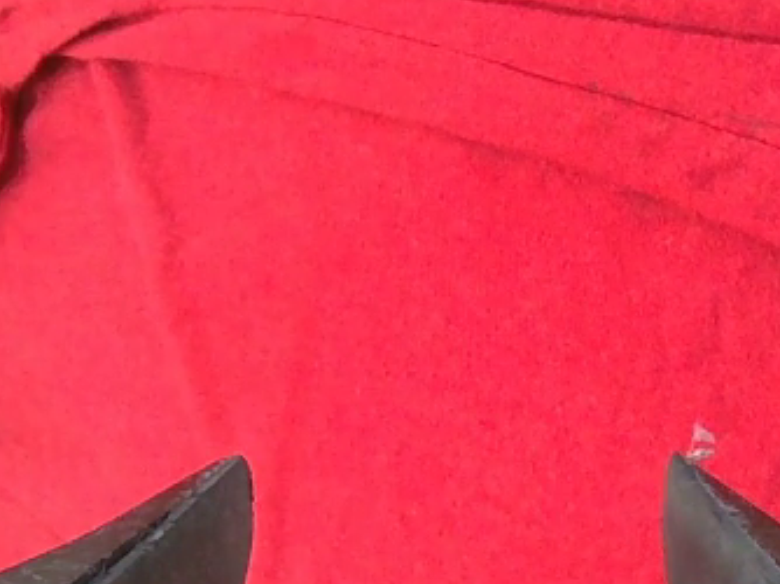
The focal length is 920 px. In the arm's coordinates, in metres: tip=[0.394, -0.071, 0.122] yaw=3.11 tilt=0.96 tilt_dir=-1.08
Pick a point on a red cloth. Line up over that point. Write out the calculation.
Red cloth: pixel (437, 225)
Spot straight below the gripper: (713, 407)
Offset right in the picture ≈ -0.090 m
Offset up in the picture ≈ 0.049 m
Picture right, in the arm's axes = (cos(yaw), sin(yaw)) = (cos(3.11), sin(3.11)) = (-1.000, 0.032)
Picture up, in the arm's axes = (-sin(yaw), cos(yaw)) = (-0.032, -1.000)
Move = offset right · picture right + offset up · picture up = -0.090 · (-1.000, 0.032) + 0.049 · (-0.032, -1.000) = (0.088, -0.052) m
New position = tip + move = (0.394, -0.071) + (0.088, -0.052) = (0.482, -0.123) m
Distance to move = √(0.088² + (-0.052)²) = 0.102 m
Lined up before moving (within 0.02 m)? 0.102 ≥ 0.02, so no
